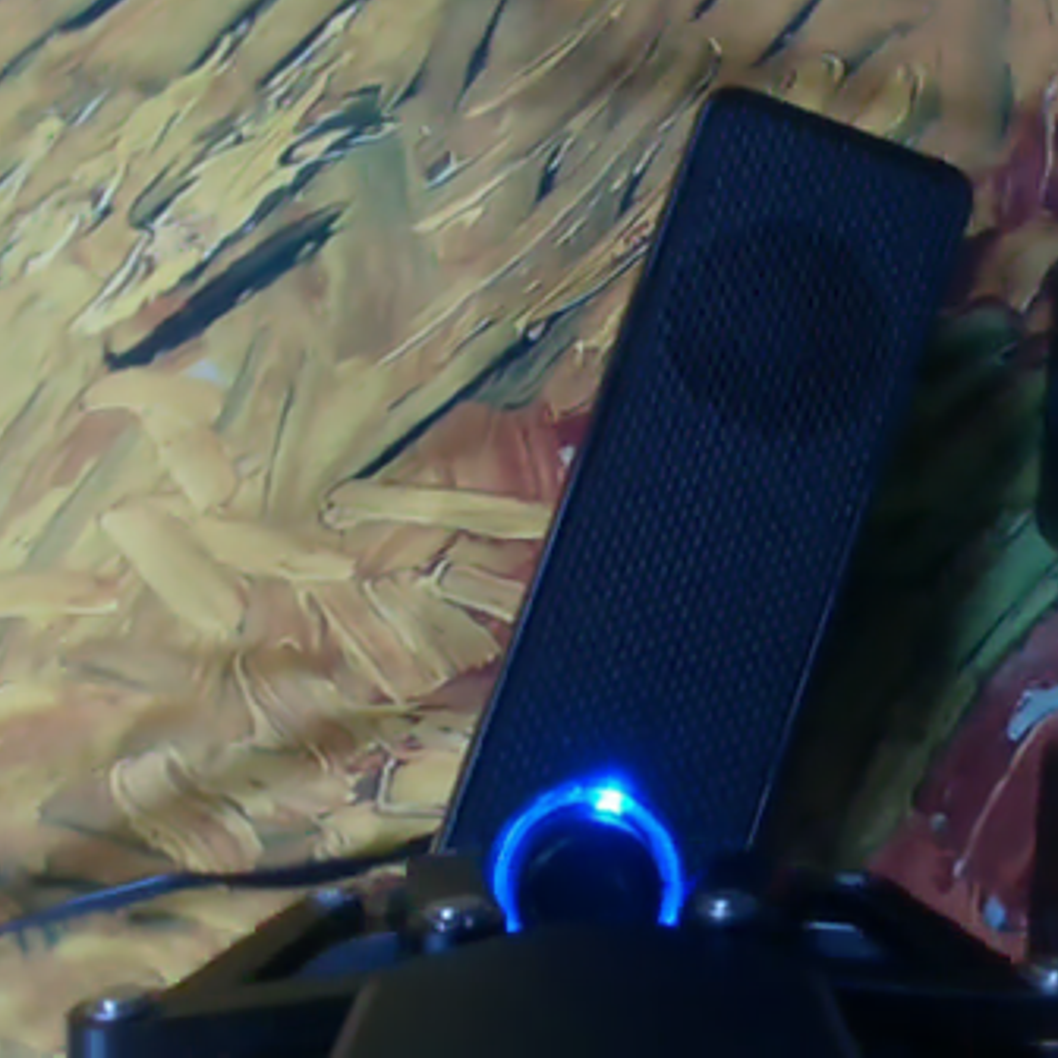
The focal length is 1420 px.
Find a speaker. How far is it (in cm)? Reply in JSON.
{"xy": [801, 269], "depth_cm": 28.0}
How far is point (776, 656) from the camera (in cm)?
27.3
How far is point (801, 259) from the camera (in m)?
0.28
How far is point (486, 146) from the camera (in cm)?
33.6
